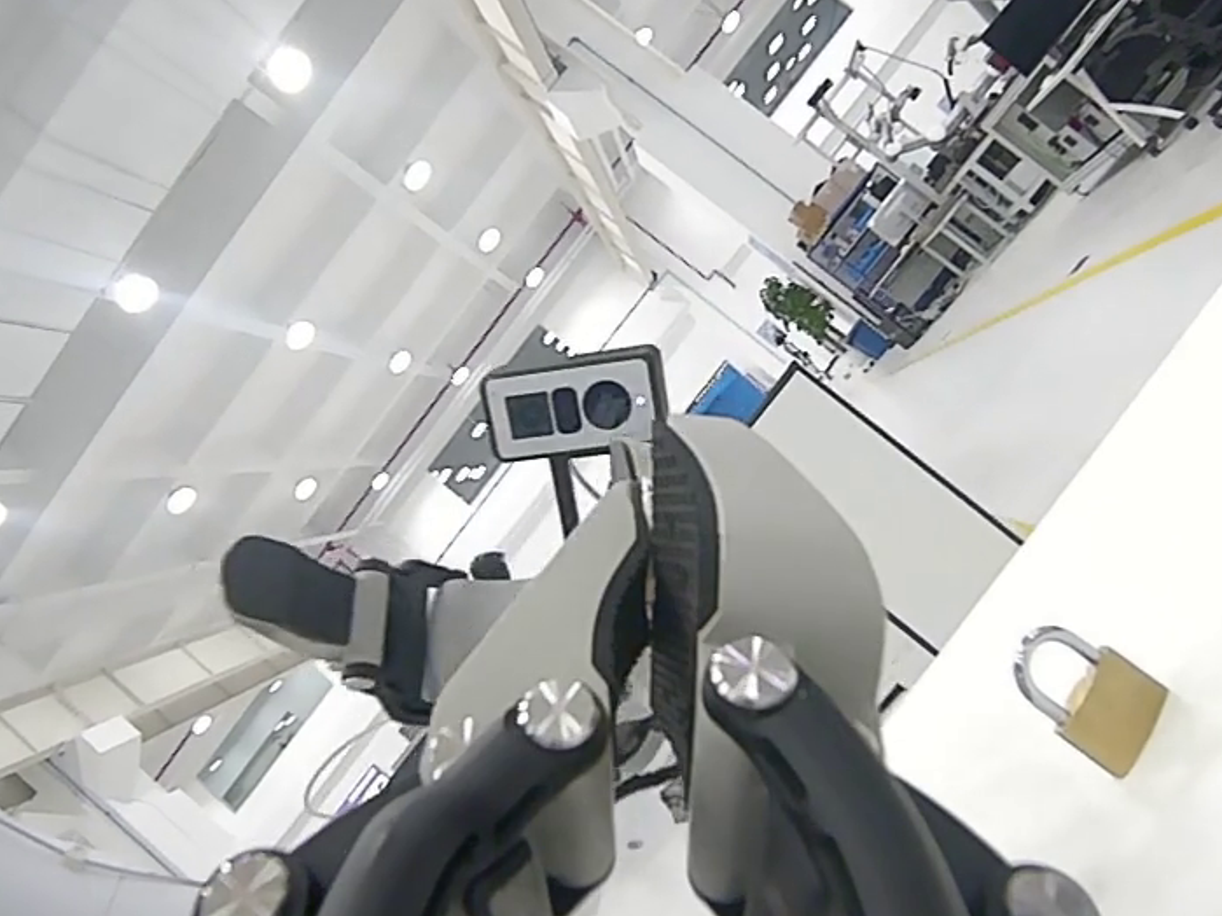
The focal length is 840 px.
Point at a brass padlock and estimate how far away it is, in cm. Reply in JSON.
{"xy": [1107, 719], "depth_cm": 34.4}
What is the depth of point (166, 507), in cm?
528.0
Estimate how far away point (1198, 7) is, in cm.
347.9
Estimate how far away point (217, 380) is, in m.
4.983
